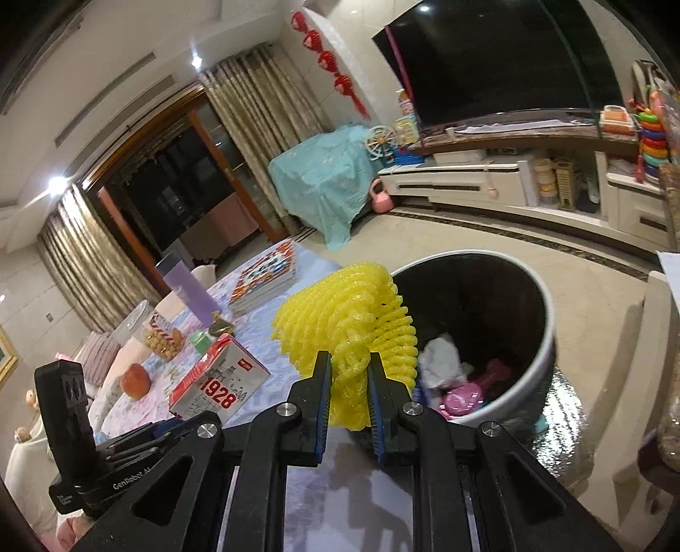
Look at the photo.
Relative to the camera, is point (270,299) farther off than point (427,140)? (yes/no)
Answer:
No.
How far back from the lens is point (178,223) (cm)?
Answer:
307 centimetres.
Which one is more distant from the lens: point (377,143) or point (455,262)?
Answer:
Point (377,143).
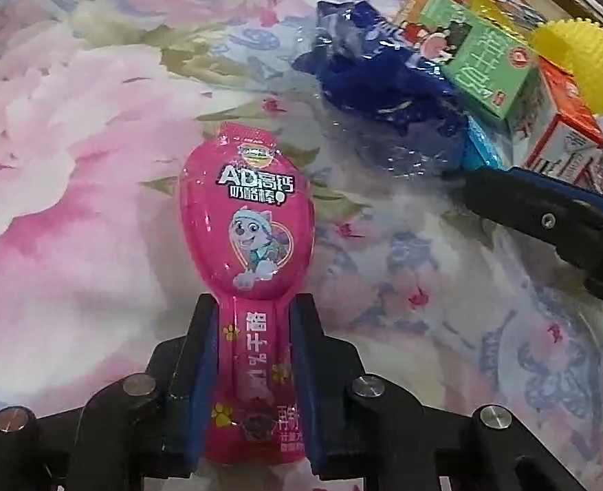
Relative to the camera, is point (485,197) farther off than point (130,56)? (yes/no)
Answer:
No.
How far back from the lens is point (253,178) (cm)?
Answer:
12 centimetres.
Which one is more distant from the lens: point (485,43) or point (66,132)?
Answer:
Point (485,43).
